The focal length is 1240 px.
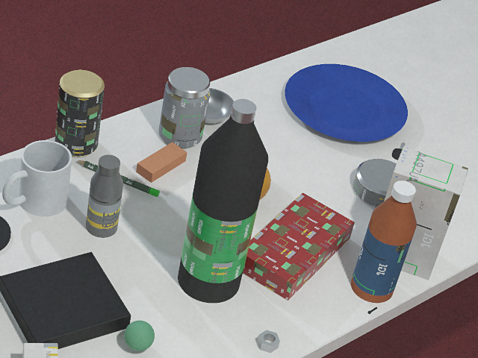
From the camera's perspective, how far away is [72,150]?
1.881 metres

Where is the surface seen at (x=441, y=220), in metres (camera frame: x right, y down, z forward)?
(0.284, 0.058, 1.740)

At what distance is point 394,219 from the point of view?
1.669 m

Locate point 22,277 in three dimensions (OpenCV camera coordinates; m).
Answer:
(-0.288, 0.132, 1.653)

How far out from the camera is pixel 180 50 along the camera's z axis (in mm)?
3189

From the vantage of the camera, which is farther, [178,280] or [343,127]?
[343,127]

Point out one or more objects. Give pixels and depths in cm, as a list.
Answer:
- mug [39,183]: 174.4 cm
- bottle [104,198]: 172.2 cm

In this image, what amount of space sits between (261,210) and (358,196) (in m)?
0.161

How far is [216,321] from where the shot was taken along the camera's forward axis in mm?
1686

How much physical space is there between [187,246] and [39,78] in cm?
143.6

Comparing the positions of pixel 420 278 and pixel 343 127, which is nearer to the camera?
pixel 420 278

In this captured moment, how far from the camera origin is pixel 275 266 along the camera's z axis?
1.733m

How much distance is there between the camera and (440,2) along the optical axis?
7.894 ft

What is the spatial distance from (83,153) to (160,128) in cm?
13.4

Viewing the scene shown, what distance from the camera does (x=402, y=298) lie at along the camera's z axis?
1.776m

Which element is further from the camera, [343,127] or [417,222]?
[343,127]

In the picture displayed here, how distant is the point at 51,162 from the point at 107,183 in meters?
0.135

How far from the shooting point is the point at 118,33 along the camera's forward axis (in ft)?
10.499
